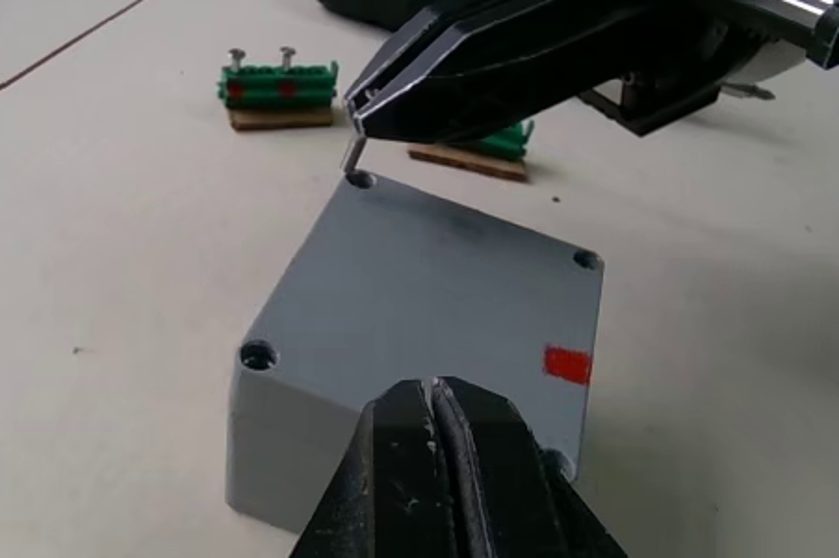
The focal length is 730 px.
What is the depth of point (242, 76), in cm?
28.4
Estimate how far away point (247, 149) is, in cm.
28.3
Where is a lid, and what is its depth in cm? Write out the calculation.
Location: (451, 282)
Opposite edges: (289, 267), (591, 371)
Apparent size = sqrt((591 - 289)**2 + (371 - 267)**2) = 319 px
True size ~ 7.1 cm
Depth = focal length * true size / apparent size = 730 * 7.1 / 319 = 16.2 cm
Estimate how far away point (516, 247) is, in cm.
18.2
